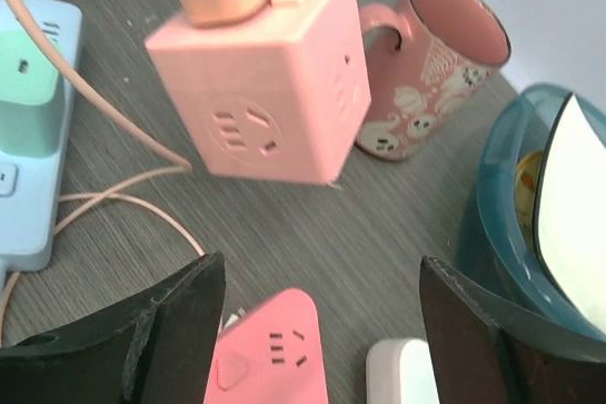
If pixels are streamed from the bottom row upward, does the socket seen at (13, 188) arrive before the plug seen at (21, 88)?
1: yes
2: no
1
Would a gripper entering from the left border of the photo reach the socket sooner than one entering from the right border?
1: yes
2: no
1
